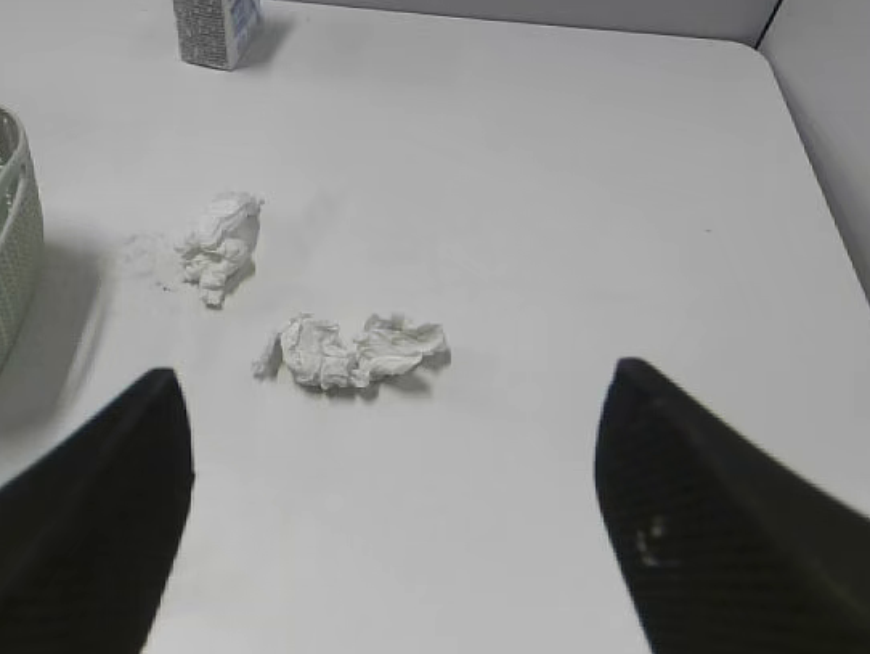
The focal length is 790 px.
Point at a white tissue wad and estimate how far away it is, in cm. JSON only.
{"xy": [392, 346], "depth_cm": 41.0}
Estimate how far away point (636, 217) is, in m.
0.494
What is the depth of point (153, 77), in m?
0.550
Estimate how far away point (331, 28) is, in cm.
60.4
